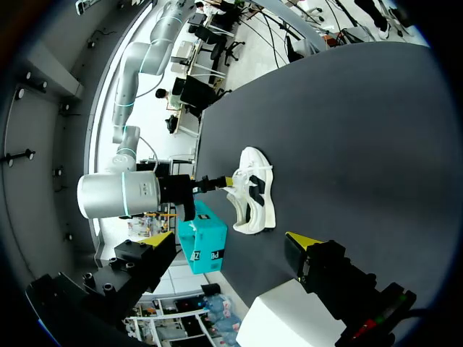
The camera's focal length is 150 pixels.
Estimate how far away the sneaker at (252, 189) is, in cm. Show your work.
True size ≈ 13.2 cm
Opposite edges: (227, 191), (270, 189)
Apparent size = sqrt((270 - 227)^2 + (191 - 189)^2) = 43 px
Depth = focal length * true size / apparent size = 150 * 13.2 / 43 = 46.0 cm
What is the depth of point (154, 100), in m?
2.77
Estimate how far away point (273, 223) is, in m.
0.44
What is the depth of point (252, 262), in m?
0.52
